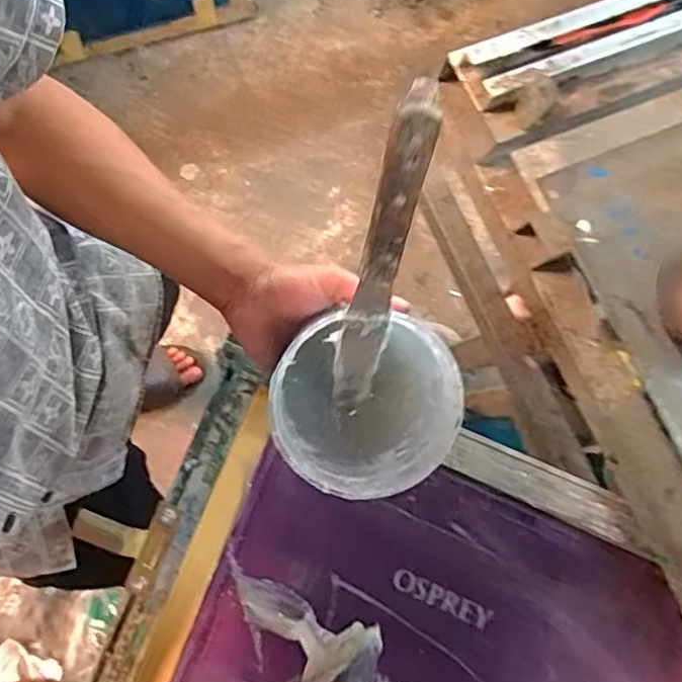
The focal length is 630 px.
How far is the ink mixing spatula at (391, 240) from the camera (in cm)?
39.3
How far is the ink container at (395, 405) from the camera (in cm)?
47.0
